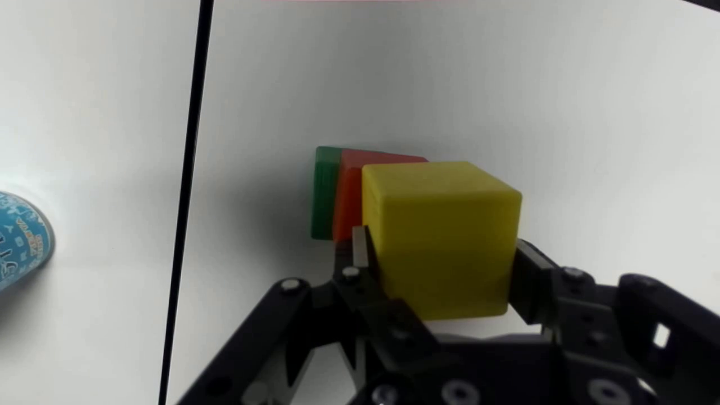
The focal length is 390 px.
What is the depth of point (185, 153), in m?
0.27
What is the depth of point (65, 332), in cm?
30.8
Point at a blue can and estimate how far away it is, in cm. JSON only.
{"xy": [26, 231], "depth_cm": 25.4}
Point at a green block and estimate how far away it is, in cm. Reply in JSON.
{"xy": [328, 153], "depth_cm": 24.4}
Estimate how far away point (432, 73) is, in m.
0.26
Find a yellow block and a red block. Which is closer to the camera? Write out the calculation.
Yellow block: pixel (441, 210), depth ≈ 13.4 cm
Red block: pixel (346, 211), depth ≈ 20.7 cm
Comparison: 13.4 < 20.7
Closer to the camera: yellow block
